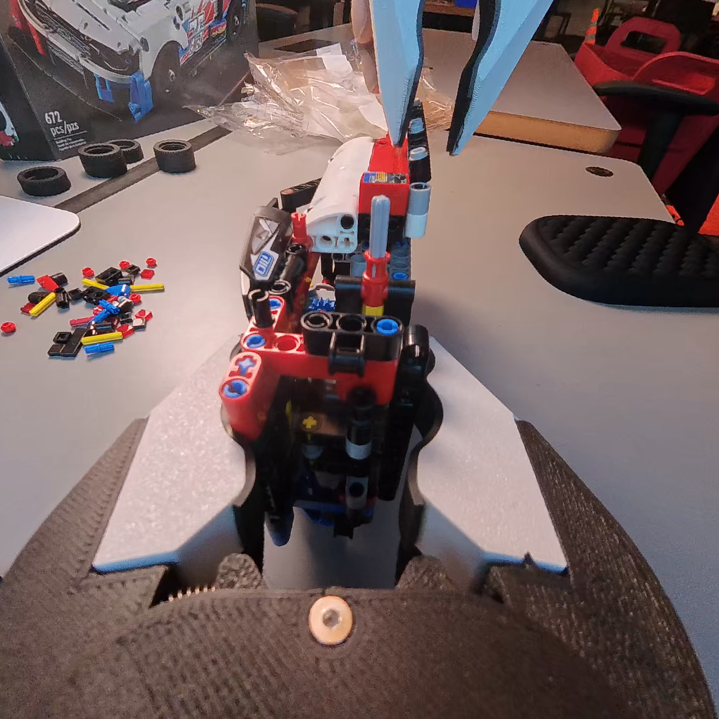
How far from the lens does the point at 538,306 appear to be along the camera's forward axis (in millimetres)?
306

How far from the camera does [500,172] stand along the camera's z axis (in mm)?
513

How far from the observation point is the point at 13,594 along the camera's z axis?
0.168 feet

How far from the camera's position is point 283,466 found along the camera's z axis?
10.3cm

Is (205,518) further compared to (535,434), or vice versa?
(535,434)

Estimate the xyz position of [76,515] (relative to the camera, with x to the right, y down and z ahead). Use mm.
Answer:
(-53, 29, 63)

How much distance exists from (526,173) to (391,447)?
534 millimetres

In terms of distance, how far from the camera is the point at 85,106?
41.4 centimetres

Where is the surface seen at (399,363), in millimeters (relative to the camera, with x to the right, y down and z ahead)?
(10, 1, 96)

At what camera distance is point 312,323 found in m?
0.087

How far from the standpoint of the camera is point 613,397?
0.244 m

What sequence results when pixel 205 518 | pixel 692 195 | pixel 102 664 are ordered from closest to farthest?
1. pixel 102 664
2. pixel 205 518
3. pixel 692 195

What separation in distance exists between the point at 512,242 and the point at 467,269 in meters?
0.078

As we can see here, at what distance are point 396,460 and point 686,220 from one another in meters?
1.285

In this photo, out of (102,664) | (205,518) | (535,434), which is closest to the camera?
(102,664)

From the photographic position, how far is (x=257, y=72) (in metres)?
0.503

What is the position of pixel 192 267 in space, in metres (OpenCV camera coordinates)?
(-0.138, -0.074, 0.292)

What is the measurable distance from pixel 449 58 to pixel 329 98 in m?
0.671

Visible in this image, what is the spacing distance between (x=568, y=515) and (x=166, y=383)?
0.208 metres

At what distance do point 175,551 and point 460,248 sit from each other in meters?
0.354

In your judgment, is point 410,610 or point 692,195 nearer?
point 410,610

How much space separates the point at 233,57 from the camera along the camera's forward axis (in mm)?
568

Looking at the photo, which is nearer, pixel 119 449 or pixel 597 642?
pixel 597 642
